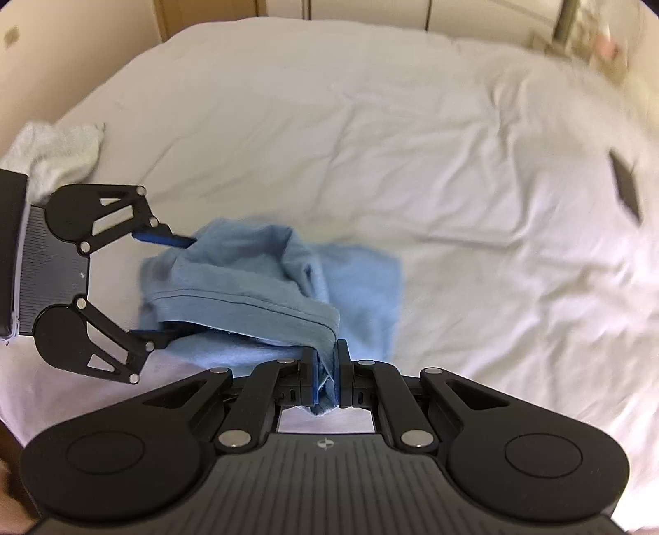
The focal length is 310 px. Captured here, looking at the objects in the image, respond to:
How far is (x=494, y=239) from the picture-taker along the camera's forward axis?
344 mm

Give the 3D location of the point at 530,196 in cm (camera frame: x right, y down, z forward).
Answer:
(29.7, -12.9, 37.9)

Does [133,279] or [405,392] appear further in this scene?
[133,279]

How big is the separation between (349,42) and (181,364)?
87.9 cm

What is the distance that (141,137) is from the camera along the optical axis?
446mm

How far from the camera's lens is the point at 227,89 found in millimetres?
520

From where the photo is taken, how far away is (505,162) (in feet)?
1.381

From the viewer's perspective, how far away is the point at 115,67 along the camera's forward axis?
728mm

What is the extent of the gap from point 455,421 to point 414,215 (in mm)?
326

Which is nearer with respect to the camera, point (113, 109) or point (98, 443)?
point (98, 443)

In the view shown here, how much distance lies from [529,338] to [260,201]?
1.147 feet

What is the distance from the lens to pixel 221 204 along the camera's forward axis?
1.163 ft

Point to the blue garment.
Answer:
[247, 284]

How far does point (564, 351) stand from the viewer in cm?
27.3

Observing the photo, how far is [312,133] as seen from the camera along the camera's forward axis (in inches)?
17.34

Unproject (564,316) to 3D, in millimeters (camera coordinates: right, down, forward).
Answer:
(282, 41, 296)

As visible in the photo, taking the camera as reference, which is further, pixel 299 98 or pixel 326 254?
pixel 299 98

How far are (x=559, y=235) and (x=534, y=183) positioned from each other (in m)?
0.101

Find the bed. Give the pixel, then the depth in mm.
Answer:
[412,124], 463 mm
